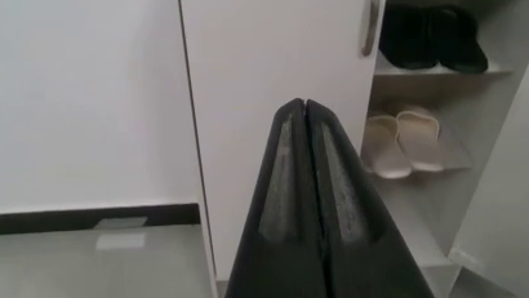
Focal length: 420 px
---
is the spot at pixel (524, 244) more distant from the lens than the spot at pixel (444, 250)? Nope.
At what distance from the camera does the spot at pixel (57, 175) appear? 35.2 inches.
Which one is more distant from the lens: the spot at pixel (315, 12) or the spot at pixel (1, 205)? The spot at pixel (1, 205).
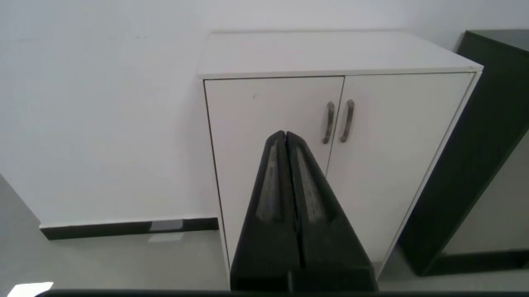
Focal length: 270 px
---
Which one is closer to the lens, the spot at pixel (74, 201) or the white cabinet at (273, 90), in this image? The white cabinet at (273, 90).
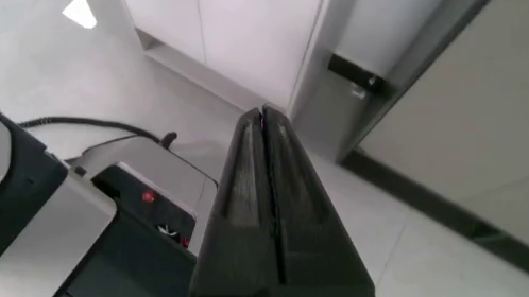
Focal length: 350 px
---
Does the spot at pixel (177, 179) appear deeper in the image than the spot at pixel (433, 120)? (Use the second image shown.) Yep.
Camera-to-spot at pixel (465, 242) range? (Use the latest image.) 34.6 inches.
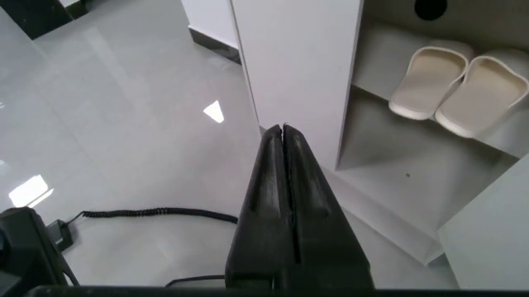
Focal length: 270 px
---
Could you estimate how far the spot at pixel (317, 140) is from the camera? 26.8 inches.
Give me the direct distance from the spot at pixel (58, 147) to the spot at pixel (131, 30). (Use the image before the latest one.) 15.3 inches.
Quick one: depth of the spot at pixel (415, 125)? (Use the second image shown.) 20.4 inches.
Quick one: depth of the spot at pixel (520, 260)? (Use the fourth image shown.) 13.8 inches.
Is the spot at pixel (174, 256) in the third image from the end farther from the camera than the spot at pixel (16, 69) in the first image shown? Yep.
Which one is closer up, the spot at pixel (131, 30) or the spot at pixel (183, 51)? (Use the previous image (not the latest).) The spot at pixel (183, 51).
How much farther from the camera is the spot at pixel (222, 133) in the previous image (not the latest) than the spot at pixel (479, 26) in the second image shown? 10.3 inches.
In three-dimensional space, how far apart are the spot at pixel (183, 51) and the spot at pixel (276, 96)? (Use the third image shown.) 9.8 inches.
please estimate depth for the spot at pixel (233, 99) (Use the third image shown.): 36.1 inches.
